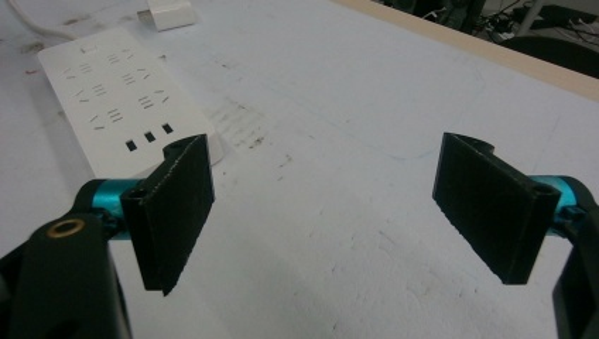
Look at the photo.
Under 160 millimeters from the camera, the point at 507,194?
yes
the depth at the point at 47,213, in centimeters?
The depth is 21.8 centimeters.
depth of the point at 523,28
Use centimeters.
Around 134.5 centimeters.
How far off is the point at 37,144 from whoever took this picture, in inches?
10.3 inches from the camera.
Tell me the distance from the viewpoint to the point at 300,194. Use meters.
About 0.228 meters.
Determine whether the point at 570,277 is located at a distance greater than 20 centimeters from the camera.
no
